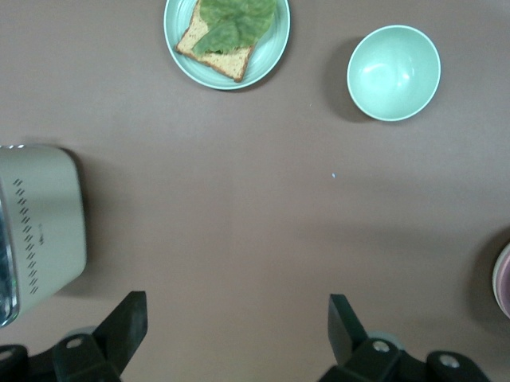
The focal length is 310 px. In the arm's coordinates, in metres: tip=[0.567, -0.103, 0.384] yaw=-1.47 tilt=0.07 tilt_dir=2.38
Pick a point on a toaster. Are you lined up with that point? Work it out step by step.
Toaster: at (40, 224)
Going straight down, the gripper lands at: (264, 200)
Gap right in the picture ≈ -0.325 m
Gap up in the picture ≈ -0.015 m
Picture right, in the arm's axes = (cos(yaw), sin(yaw)) = (cos(-1.47), sin(-1.47)) = (0.101, -0.995)
Picture up, in the arm's axes = (-sin(yaw), cos(yaw)) = (0.995, 0.101)
Move = gap right × picture right + gap up × picture up = -0.325 × (0.101, -0.995) + (-0.015) × (0.995, 0.101) = (-0.048, 0.322) m
New position = tip + move = (0.567, -0.103) + (-0.048, 0.322) = (0.519, 0.219) m
Length of the move = √((-0.048)² + 0.322²) = 0.326 m
Lined up (within 0.02 m)? 0.326 ≥ 0.02, so no
